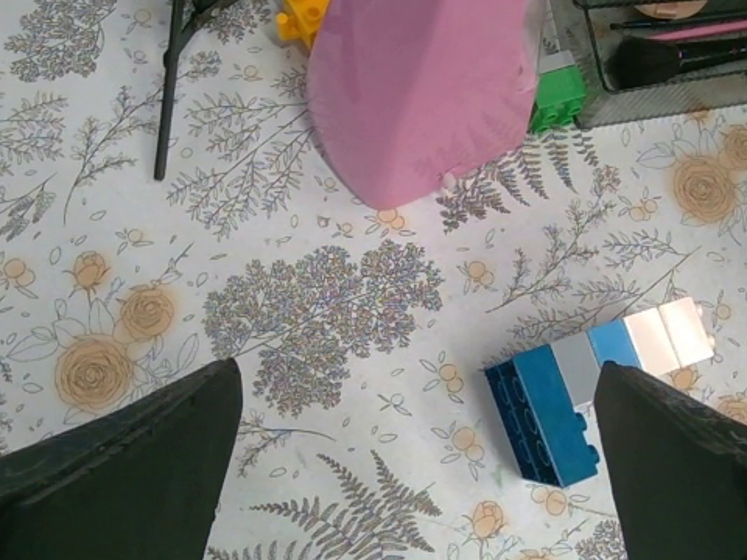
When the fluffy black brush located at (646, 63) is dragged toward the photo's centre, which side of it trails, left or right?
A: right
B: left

A

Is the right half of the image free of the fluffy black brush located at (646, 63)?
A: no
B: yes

A

